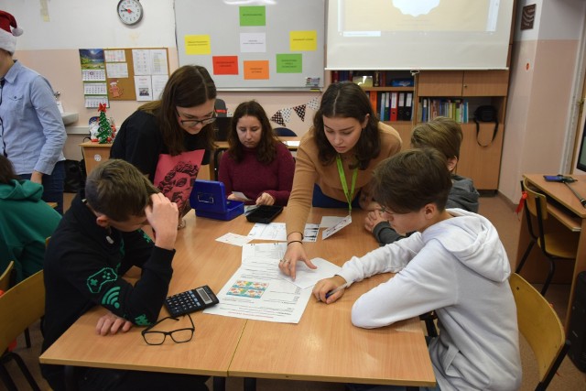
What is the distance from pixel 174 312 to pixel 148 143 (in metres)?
0.80

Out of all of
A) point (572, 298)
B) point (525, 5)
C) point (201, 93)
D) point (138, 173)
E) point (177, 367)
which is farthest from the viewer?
point (525, 5)

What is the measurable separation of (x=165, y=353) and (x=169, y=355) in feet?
0.06

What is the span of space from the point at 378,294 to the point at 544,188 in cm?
194

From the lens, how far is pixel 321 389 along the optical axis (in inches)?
80.7

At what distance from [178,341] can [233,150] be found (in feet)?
5.58

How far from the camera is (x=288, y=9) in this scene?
16.6 ft

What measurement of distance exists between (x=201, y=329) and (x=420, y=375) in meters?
0.59

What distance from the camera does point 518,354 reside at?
1.24 m

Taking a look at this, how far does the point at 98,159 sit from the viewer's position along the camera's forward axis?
15.7ft

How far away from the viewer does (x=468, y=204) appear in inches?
72.4

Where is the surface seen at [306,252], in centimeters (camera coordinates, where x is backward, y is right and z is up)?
(-172, 5, -22)

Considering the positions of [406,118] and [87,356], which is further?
[406,118]

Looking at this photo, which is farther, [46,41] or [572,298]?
[46,41]

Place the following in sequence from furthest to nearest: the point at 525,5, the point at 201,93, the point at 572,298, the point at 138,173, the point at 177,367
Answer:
1. the point at 525,5
2. the point at 572,298
3. the point at 201,93
4. the point at 138,173
5. the point at 177,367

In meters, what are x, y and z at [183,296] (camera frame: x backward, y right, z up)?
(-1.37, -0.34, -0.31)

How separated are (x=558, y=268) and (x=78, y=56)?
18.3ft

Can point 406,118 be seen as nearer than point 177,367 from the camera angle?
No

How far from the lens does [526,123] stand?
4.51 m

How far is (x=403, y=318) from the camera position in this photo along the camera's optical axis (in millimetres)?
1201

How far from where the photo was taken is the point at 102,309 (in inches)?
52.4

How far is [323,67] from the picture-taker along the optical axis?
204 inches

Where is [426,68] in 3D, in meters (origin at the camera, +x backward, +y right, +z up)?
(-4.89, 1.49, 1.42)
